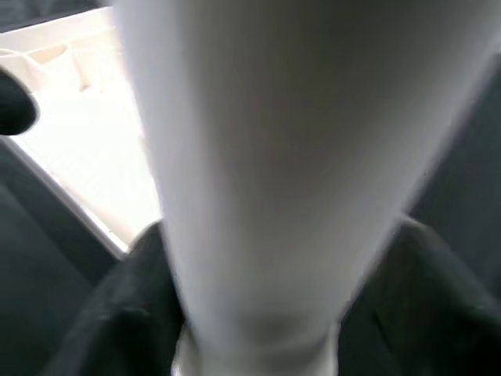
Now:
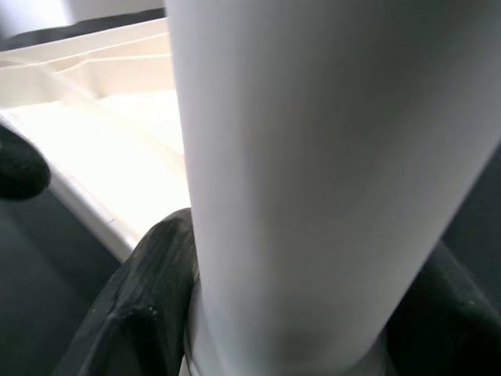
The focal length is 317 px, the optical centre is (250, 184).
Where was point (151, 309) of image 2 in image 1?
on the gripper
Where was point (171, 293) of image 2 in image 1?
on the gripper
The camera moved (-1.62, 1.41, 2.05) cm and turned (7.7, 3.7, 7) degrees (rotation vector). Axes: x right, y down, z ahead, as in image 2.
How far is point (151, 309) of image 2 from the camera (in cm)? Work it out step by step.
In image 1: it moves with the camera, so can't triangulate
Estimated depth ~ 5.6 cm
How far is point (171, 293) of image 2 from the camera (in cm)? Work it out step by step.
In image 1: it moves with the camera, so can't triangulate
Estimated depth ~ 6.1 cm
